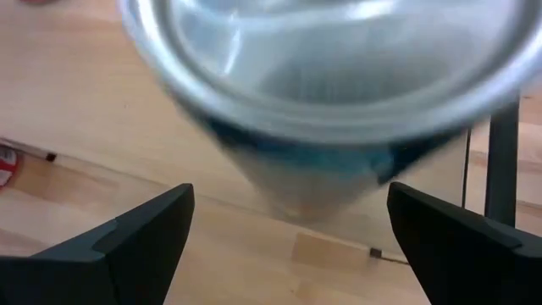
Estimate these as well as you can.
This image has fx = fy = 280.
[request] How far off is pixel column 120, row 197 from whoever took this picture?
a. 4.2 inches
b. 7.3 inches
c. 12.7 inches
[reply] c
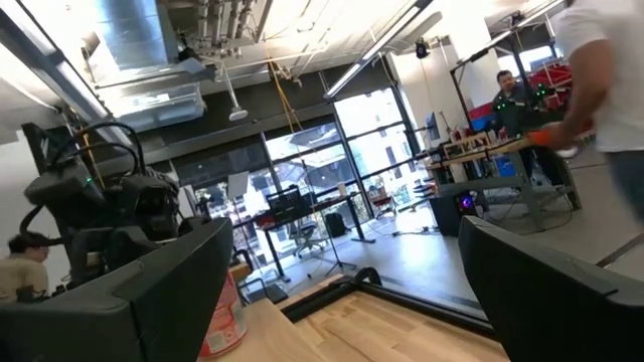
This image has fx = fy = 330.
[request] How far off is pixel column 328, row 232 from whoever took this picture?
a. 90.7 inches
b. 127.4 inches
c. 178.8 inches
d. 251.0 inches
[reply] c
